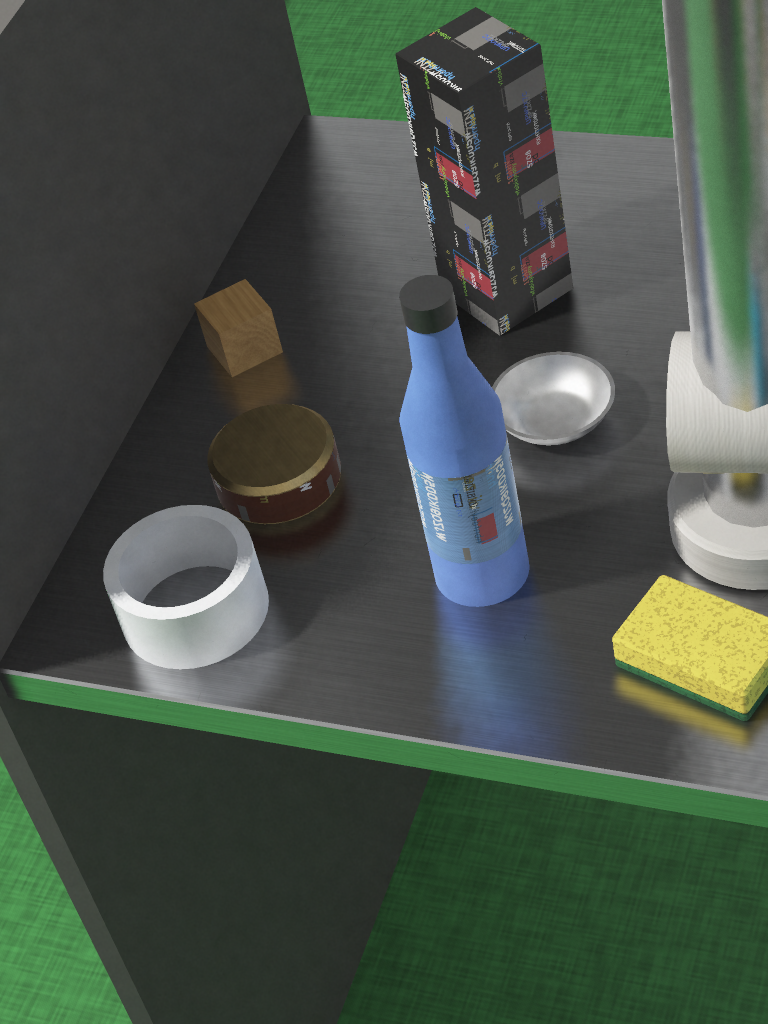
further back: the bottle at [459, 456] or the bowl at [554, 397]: bowl
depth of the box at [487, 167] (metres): 1.37
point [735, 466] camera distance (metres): 1.22
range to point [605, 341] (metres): 1.45
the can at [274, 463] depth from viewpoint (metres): 1.37
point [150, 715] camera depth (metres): 1.31
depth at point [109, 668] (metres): 1.32
